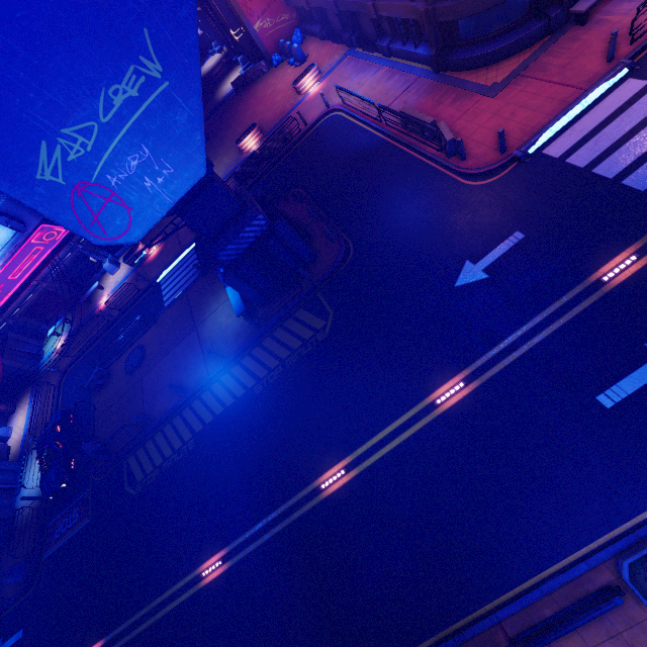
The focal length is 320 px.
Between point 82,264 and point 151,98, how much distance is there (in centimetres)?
2830

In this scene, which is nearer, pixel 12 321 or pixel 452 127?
pixel 452 127

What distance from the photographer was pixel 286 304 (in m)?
16.2

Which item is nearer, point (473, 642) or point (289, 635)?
point (473, 642)

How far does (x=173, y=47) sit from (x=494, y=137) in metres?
12.6

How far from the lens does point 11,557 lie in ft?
64.4

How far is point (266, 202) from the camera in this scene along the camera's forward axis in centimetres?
1633

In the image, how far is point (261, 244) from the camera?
15.0 meters

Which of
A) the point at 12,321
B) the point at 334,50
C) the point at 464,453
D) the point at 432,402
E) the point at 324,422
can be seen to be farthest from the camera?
the point at 12,321

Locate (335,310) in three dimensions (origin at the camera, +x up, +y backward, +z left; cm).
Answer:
(58, -1473, -53)

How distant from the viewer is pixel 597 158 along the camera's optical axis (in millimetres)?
11414

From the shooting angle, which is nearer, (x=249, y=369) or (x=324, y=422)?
(x=324, y=422)

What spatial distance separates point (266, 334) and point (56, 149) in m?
10.5

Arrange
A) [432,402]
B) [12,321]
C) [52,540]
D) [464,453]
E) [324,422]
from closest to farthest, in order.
[464,453], [432,402], [324,422], [52,540], [12,321]

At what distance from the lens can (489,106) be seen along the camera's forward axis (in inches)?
579

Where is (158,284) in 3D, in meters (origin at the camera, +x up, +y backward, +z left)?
(2.98, -24.80, 12.67)

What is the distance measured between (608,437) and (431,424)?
4461mm

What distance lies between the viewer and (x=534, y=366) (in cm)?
983

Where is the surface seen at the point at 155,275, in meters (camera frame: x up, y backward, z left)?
(3.75, -25.27, 13.15)

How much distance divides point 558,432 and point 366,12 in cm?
2454

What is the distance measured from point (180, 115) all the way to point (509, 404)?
40.2ft

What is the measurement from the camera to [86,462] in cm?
2000

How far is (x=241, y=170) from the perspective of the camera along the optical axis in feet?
76.6
